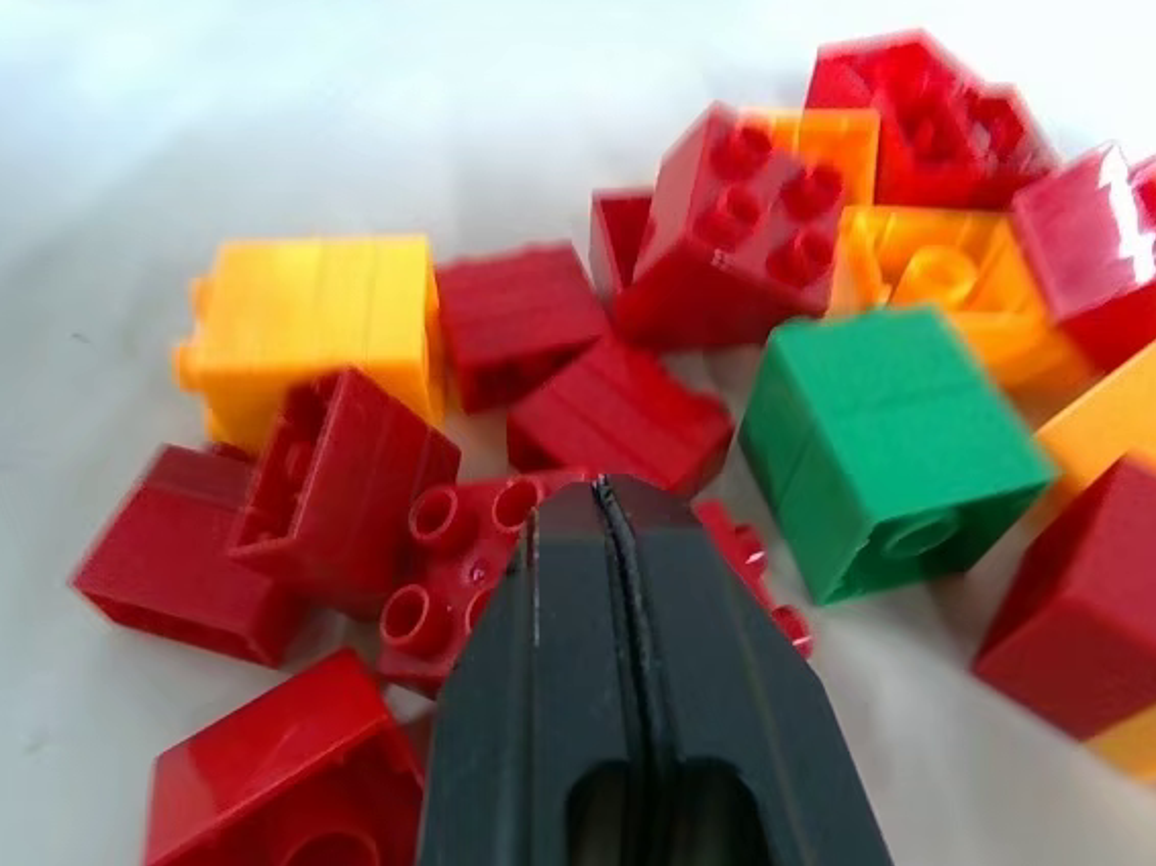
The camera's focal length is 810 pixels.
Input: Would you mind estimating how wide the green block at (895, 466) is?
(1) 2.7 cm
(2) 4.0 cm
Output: 2
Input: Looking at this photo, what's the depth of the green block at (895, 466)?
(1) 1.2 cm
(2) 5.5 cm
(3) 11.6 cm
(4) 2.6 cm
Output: 3
